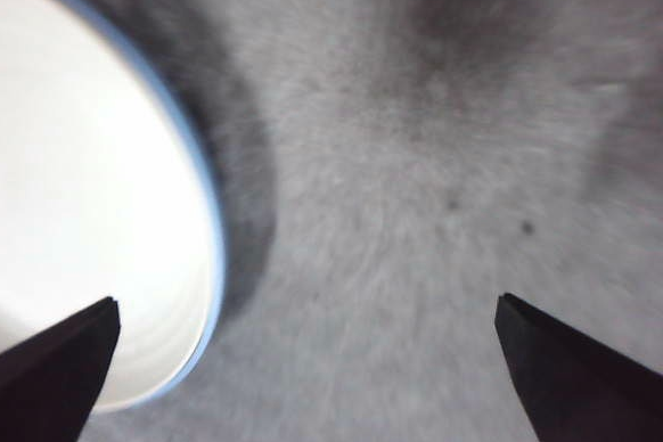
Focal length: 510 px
Input: Check: the white plate near 49,191 lies to the left of the end effector? (yes/no)
Output: yes
Input: Where along the depth axis is the white plate near 49,191, counting from the camera?
Output: ~9.3 inches
